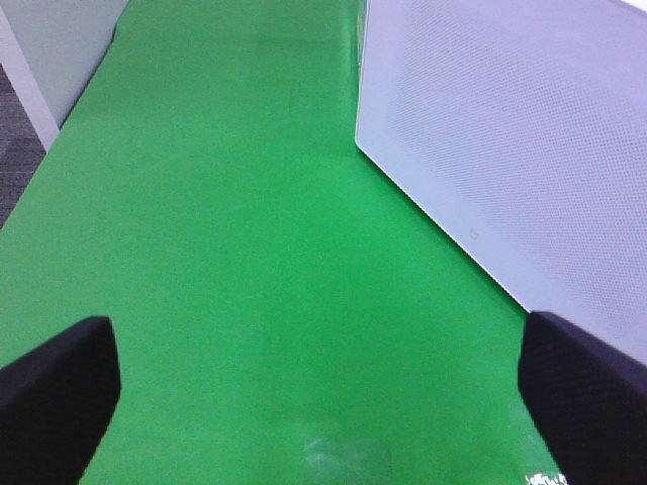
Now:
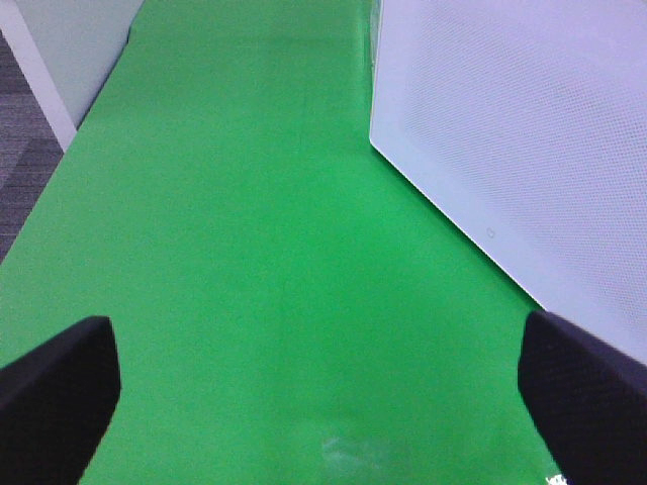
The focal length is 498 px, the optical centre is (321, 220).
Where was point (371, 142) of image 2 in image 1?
[357, 144]
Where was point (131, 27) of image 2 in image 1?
[117, 26]
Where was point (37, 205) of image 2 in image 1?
[19, 205]
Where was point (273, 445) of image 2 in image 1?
[256, 447]
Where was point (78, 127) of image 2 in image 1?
[61, 126]
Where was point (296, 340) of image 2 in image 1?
[281, 341]
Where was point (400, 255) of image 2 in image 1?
[385, 256]
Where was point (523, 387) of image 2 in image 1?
on the gripper
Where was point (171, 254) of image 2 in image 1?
[155, 255]
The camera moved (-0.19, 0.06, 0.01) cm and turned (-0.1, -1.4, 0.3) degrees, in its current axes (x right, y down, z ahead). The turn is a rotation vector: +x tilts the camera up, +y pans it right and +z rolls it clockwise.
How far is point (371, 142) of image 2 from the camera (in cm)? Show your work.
In image 1: (357, 144)
Lens distortion: small
With the camera's turn undone = (357, 144) rotated by (0.1, 1.4, -0.3) degrees = (369, 143)
Shift in x = 369 - 371 = -2 px, too small to triangulate
Depth ~ 53.7 cm
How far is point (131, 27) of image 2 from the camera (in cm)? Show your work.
In image 1: (117, 26)
Lens distortion: small
With the camera's turn undone = (117, 26) rotated by (0.1, 1.4, -0.3) degrees = (130, 28)
Shift in x = 130 - 131 = -1 px, too small to triangulate
Depth ~ 73.5 cm
